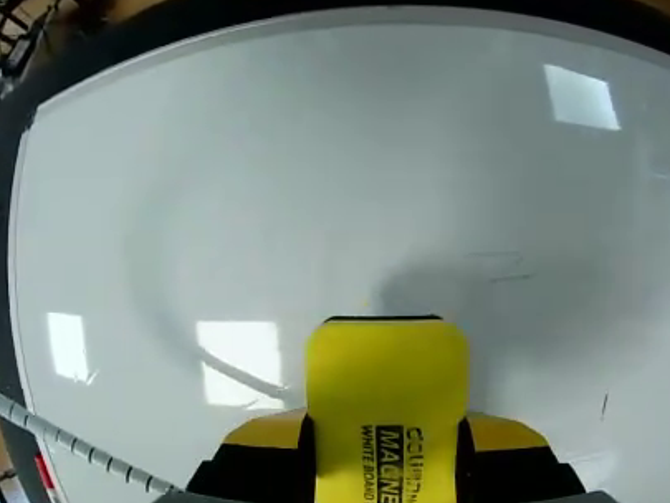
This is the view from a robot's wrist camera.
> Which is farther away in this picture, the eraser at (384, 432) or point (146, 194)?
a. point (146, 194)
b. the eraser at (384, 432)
a
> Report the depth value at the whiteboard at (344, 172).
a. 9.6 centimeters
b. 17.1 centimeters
b
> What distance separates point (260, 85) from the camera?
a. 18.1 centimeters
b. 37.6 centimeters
a
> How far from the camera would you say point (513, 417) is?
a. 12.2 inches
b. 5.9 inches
b
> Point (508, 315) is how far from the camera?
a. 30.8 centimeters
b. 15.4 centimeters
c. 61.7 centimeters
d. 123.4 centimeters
b
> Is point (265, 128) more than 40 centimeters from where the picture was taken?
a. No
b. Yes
a
